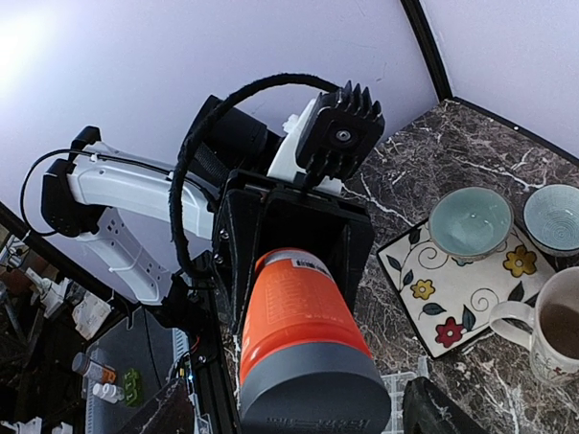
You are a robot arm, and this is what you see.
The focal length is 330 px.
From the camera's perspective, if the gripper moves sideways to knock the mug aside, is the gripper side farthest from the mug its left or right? left
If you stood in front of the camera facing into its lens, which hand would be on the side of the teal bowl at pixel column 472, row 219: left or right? left
